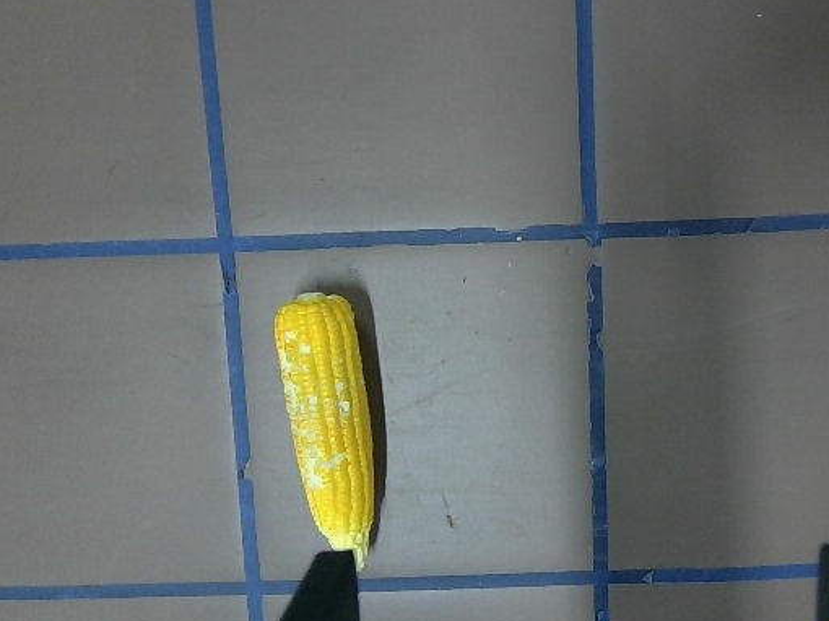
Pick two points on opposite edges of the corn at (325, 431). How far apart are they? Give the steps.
Real span ≈ 4.7 cm
Edges: (292, 437), (369, 425)
Apparent span = √((369 − 292)² + (437 − 425)²) = 78 px
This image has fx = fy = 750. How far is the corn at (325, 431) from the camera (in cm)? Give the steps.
Depth = focal length × real span ÷ apparent span = 750 × 4.7 ÷ 78 = 45.2 cm
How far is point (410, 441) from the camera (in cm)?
50.9
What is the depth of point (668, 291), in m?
0.493
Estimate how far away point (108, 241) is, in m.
0.491
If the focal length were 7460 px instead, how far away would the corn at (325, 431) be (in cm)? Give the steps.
Depth = focal length × real span ÷ apparent span = 7460 × 4.7 ÷ 78 = 449.5 cm
